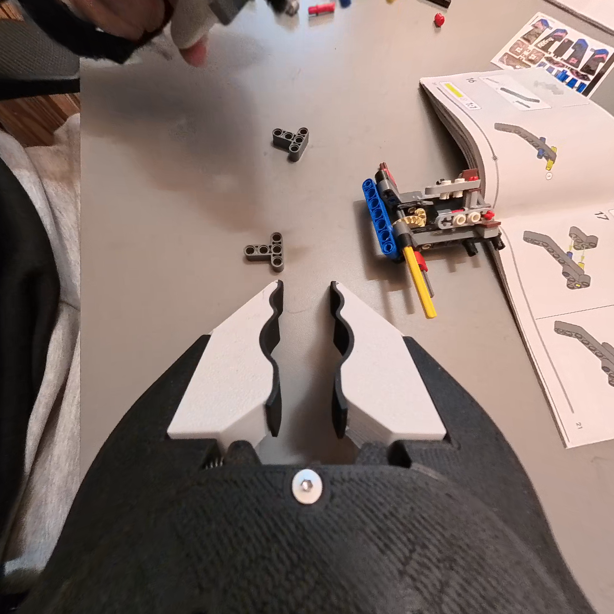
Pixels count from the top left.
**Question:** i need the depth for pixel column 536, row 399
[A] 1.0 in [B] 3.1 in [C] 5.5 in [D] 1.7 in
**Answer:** [C] 5.5 in

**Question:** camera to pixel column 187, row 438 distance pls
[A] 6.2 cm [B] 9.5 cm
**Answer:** [A] 6.2 cm

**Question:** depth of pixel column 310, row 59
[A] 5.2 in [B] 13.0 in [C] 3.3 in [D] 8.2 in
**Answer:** [D] 8.2 in

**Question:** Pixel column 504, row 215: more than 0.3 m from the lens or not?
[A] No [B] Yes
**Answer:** [A] No

